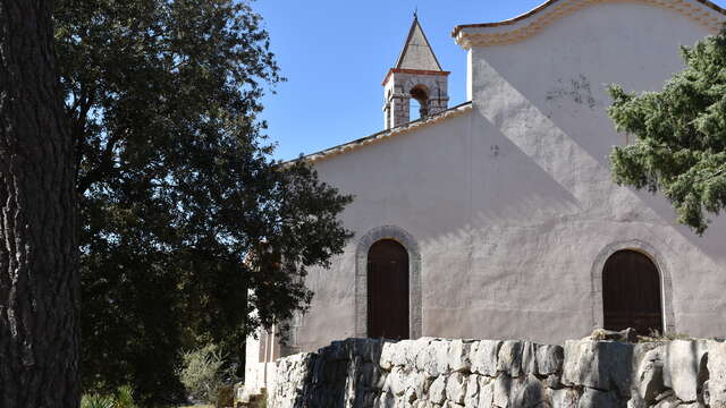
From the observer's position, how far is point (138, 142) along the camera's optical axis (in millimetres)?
8703

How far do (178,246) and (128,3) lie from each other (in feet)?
9.48

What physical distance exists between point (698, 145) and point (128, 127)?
29.9ft

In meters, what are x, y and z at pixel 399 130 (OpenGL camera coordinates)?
(0.76, 1.51, -16.48)

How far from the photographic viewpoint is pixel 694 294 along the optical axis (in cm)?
1684

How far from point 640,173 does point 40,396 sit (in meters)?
11.5

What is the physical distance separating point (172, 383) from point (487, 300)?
331 inches

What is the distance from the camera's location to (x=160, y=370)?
938 centimetres

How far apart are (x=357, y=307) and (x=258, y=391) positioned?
268cm

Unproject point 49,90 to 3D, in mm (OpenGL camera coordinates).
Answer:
(-1868, 679, -4746)

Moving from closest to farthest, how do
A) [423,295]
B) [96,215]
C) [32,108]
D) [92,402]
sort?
[32,108]
[96,215]
[92,402]
[423,295]

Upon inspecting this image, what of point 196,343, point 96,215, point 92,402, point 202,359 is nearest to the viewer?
point 96,215

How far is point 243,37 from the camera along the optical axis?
1051 centimetres

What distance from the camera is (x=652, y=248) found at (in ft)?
55.7

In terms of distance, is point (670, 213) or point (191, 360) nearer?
point (670, 213)

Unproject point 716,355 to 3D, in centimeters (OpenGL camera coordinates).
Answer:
(148, -63, -333)

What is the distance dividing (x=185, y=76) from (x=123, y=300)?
2747 mm

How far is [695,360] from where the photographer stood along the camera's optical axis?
11.3ft

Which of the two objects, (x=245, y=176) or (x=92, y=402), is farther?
(x=92, y=402)

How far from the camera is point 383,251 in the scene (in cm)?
1622

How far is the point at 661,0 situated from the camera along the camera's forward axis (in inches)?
721

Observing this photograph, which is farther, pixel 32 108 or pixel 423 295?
pixel 423 295

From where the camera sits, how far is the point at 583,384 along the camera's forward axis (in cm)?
423
